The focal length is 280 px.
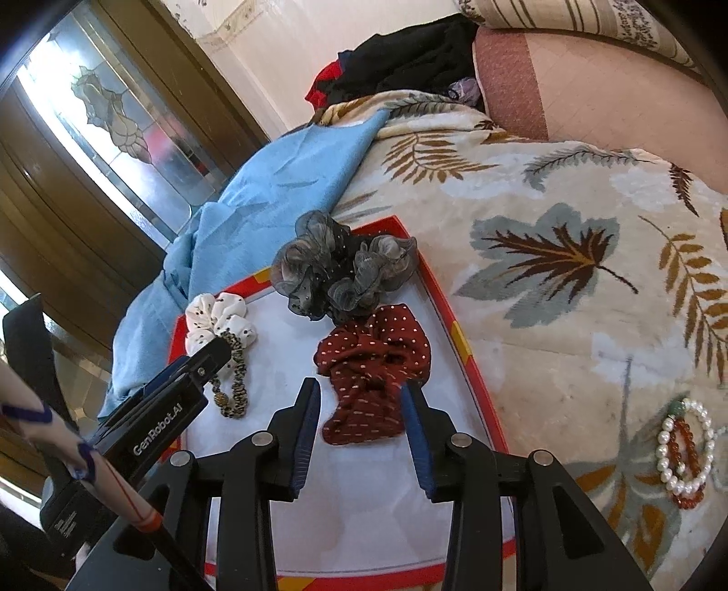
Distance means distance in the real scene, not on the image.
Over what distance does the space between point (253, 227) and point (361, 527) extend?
1.289 feet

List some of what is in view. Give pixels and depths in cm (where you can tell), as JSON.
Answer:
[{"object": "leaf blanket", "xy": [568, 191], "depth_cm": 20.7}, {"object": "grey scrunchie", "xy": [341, 268], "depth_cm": 18.8}, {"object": "maroon dotted scrunchie", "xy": [377, 364], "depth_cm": 15.5}, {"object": "red bead bracelet", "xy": [689, 455]}, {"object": "red tray", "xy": [459, 339], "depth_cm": 15.7}]

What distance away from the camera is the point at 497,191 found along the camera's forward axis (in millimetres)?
246

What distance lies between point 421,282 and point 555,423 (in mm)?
143

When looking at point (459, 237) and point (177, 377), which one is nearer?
point (177, 377)

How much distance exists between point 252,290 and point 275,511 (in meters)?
0.21

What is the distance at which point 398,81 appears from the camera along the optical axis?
0.40 metres

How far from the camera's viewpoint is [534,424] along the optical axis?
0.13m

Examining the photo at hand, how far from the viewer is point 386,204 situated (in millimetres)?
301

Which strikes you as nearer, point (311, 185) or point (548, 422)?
point (548, 422)

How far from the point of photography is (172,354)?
248 millimetres

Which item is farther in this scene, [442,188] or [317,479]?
[442,188]

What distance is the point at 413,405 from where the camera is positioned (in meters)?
0.10

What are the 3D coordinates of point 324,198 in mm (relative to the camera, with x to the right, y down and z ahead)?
(-46, -149, 341)

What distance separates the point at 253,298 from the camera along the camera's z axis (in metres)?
0.28

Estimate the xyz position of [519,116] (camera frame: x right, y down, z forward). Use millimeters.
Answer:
(250, -308, 300)

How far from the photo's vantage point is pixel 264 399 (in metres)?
0.21

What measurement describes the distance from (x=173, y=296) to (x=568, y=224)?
1.550 ft
